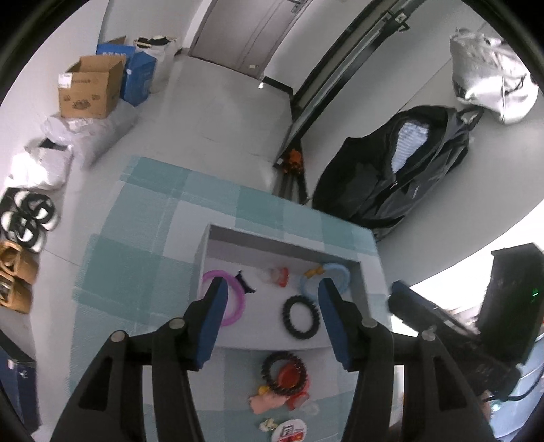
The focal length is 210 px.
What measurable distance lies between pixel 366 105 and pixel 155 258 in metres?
0.925

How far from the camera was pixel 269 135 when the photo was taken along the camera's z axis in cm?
123.9

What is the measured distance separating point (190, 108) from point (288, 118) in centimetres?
83.5

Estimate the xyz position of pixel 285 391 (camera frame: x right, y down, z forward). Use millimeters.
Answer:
(13, 150, 155)

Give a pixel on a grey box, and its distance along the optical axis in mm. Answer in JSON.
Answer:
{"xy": [272, 243], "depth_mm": 195}

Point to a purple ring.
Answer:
(235, 307)

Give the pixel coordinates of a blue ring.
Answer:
(346, 277)

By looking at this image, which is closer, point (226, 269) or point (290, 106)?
point (226, 269)

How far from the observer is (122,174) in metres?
0.203

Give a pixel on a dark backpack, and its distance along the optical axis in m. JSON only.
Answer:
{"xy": [394, 169], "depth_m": 0.366}

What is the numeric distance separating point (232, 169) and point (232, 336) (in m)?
0.843

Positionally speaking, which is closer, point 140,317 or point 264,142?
point 140,317

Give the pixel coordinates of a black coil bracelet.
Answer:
(301,316)

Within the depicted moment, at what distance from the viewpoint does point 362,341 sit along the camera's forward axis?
2.67 inches

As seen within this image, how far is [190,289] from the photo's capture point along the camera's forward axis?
0.181m

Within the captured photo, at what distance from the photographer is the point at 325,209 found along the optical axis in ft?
1.728

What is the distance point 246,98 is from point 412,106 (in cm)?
132.1

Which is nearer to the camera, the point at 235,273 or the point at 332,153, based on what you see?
the point at 235,273

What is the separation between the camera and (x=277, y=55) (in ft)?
5.107

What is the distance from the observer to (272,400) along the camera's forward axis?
0.146 metres

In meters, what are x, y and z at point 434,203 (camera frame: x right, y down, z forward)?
(0.379, -0.067, 0.377)

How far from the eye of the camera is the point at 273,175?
103.3cm

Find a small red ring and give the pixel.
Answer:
[280, 274]
